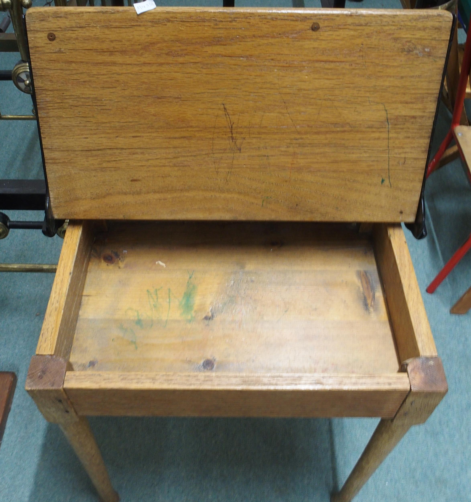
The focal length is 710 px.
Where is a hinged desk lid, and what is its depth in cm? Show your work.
Pixel: (237, 112)
Edges: (38, 112), (433, 112)
Size in pixels = 433 - 38 = 395 px
Actual size: about 55.0 cm
Depth = focal length * actual size / size in pixels = 710 * 55.0 / 395 = 98.9 cm
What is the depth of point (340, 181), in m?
1.038
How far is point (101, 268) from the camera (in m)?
1.137
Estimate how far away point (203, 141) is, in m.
1.013
